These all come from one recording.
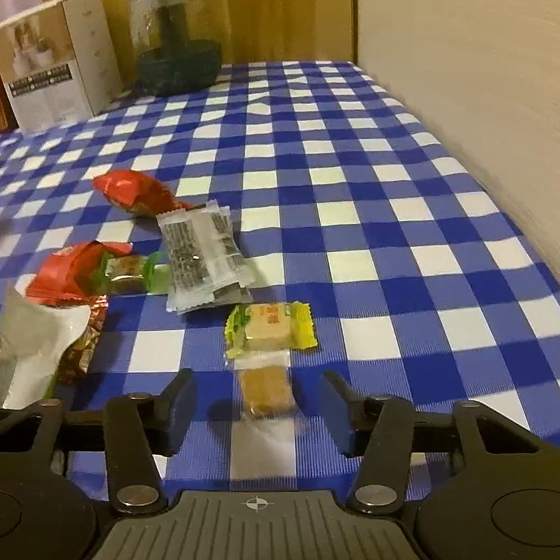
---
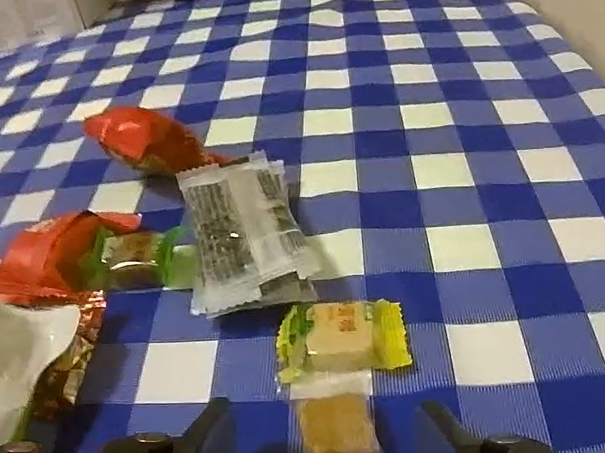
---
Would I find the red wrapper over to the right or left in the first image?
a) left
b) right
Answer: a)
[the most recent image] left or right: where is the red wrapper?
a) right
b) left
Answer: b)
